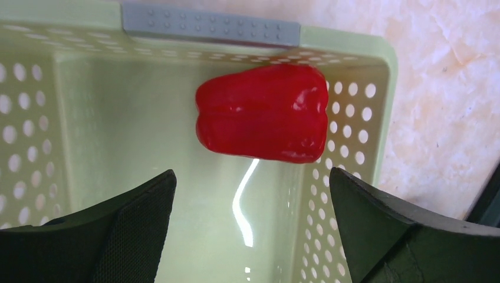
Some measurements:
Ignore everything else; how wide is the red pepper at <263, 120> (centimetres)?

Approximately 5.5 centimetres

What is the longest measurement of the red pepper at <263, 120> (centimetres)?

Approximately 8.0 centimetres

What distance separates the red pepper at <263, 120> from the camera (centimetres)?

Approximately 15.1 centimetres

